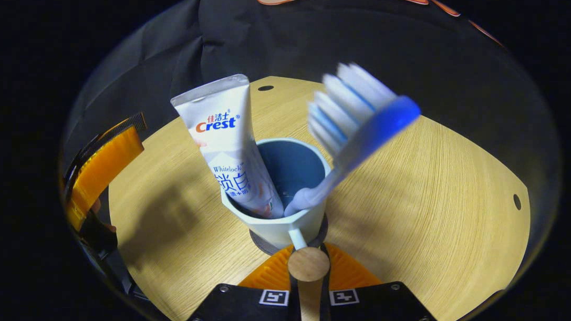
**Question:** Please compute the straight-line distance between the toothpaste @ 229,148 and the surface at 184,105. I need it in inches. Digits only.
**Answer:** 1.6

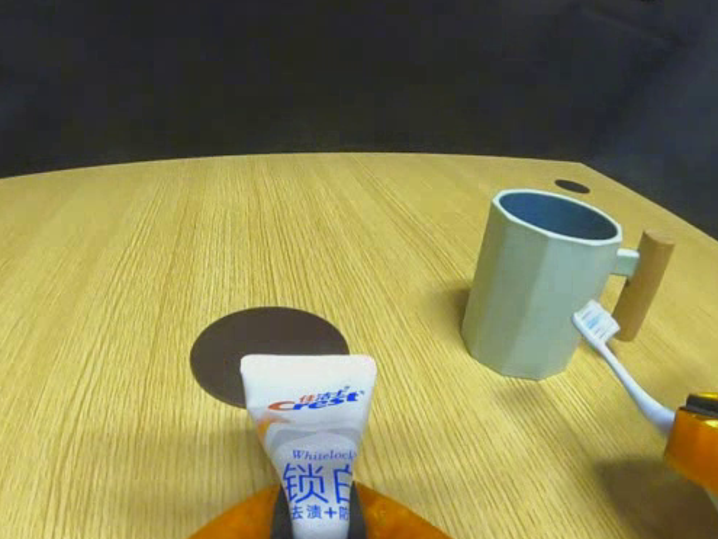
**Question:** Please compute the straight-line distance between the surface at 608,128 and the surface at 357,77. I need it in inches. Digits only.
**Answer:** 15.2

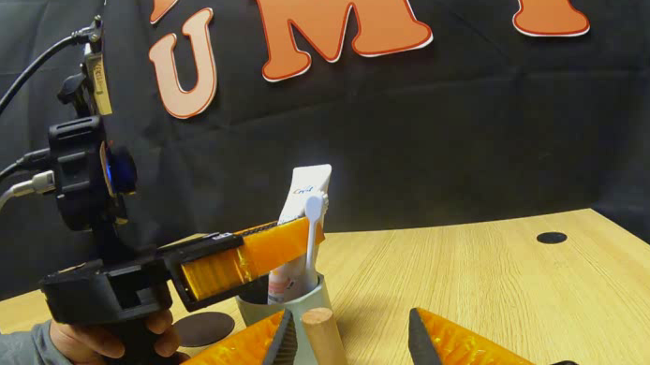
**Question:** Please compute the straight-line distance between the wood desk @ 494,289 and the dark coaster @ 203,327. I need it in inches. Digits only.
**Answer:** 15.1

